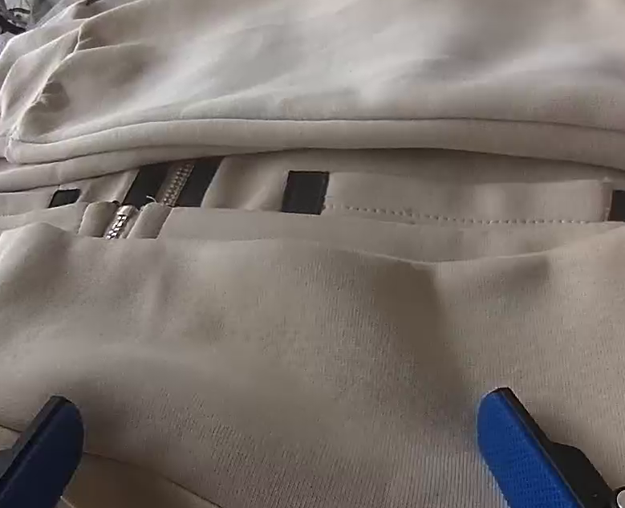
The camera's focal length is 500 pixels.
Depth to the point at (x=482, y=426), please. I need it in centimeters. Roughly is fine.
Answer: around 10 cm
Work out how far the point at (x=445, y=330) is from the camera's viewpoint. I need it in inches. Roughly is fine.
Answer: around 5 in
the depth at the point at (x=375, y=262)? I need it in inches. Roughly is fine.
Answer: around 6 in
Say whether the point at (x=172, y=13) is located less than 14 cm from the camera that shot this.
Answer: no
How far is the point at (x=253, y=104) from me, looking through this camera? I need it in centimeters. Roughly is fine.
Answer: around 18 cm
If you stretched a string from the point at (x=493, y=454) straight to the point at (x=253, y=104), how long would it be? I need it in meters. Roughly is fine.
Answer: around 0.14 m
